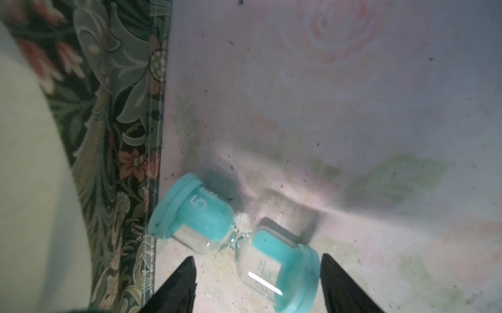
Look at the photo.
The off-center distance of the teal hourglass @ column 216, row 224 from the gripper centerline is 23 millimetres left.
